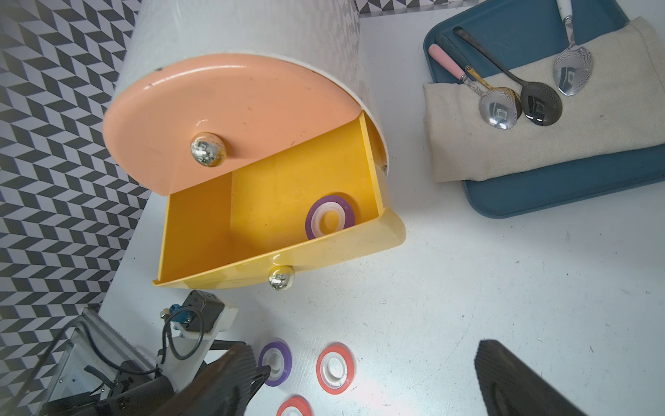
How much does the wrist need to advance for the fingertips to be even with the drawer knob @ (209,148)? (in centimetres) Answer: 10.7 centimetres
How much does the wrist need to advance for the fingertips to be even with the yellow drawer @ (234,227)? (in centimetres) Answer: 19.2 centimetres
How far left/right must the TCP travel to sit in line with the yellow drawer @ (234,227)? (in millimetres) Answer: left: 147 millimetres
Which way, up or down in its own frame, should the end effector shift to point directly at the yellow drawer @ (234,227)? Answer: down
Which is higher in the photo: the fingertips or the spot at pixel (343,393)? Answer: the fingertips
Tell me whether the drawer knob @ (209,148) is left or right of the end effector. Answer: left
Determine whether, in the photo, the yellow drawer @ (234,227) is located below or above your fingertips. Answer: above
